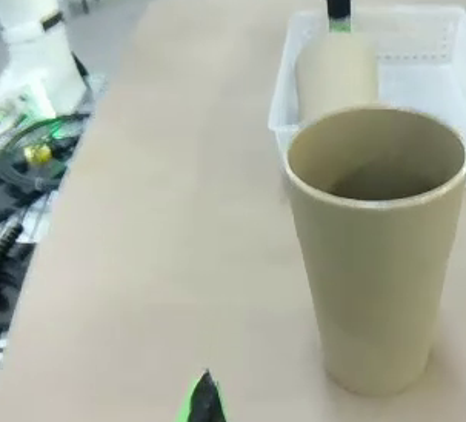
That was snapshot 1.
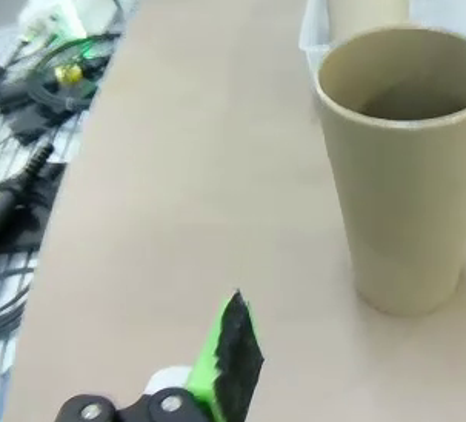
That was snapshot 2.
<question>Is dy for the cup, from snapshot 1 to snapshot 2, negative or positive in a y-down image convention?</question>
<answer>negative</answer>
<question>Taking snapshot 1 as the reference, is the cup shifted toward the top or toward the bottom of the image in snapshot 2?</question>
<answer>toward the top</answer>
